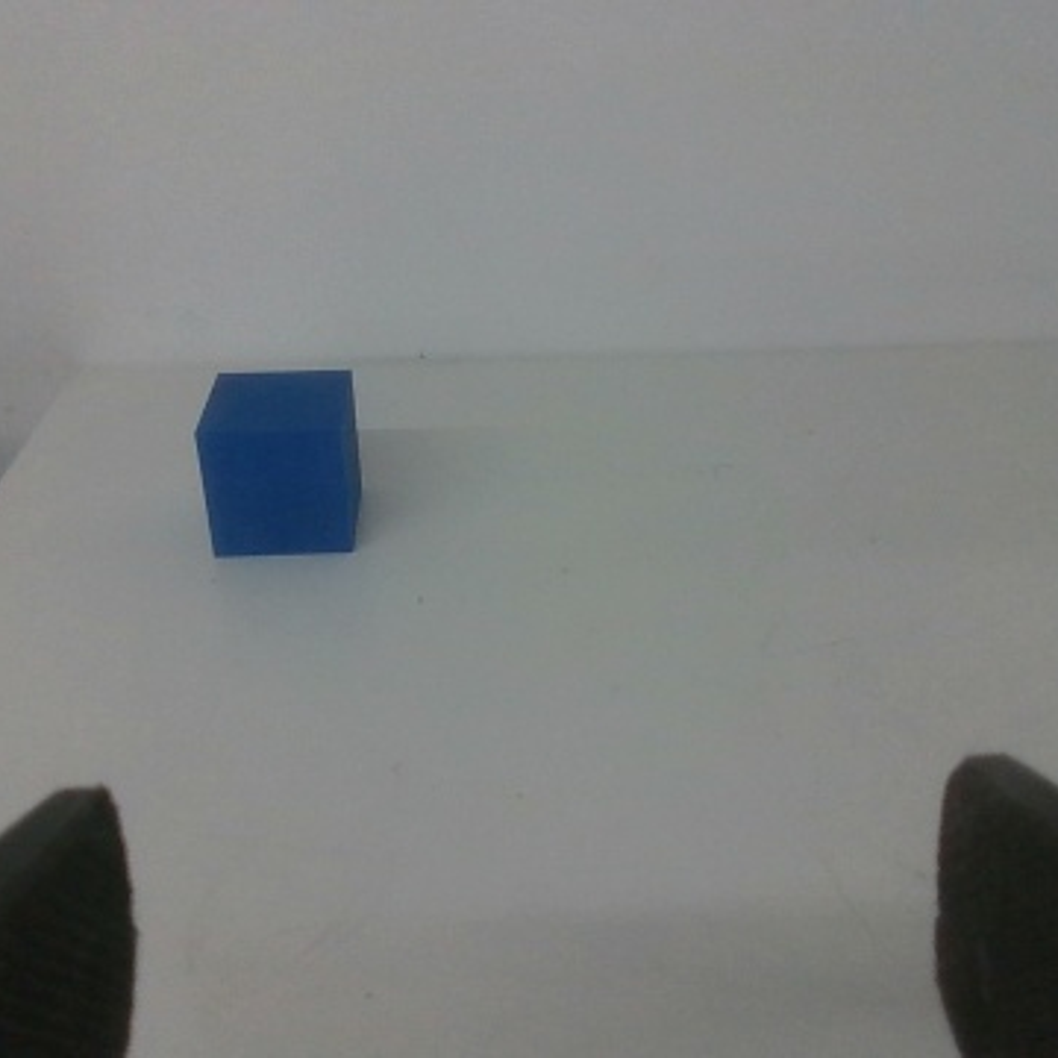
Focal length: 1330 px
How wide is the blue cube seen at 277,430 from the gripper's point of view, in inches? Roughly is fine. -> 2
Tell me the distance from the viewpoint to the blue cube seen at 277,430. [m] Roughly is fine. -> 0.46
